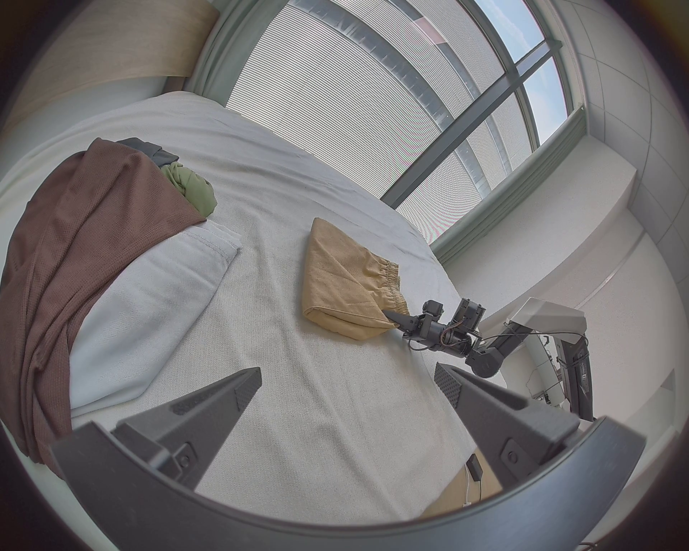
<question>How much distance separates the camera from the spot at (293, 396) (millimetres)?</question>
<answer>198</answer>
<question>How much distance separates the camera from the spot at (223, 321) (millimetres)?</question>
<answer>203</answer>
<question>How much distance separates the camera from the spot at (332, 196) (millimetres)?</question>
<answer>693</answer>
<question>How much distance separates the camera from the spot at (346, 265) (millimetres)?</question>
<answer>398</answer>
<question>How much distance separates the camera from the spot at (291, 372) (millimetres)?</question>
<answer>218</answer>
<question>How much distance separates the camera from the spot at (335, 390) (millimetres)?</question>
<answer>238</answer>
